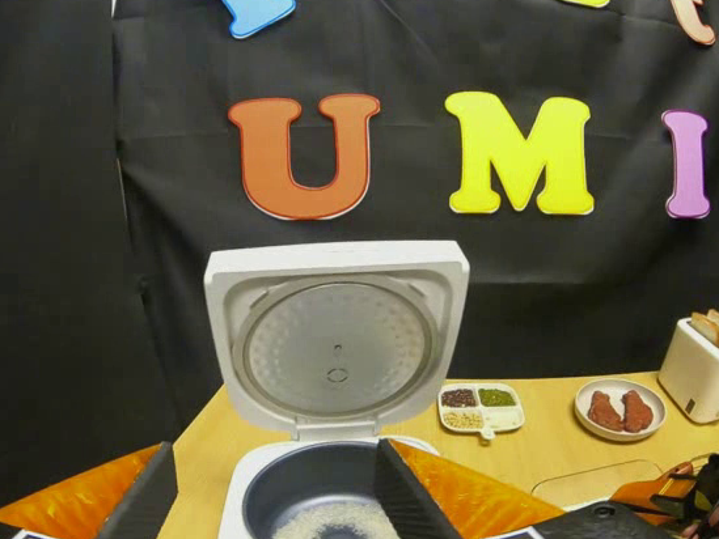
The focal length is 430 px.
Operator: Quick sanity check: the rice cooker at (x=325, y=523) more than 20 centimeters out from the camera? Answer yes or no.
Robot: Yes.
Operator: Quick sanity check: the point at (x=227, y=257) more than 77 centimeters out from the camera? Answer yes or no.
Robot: No.
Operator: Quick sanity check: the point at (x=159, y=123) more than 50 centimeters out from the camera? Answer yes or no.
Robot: Yes.
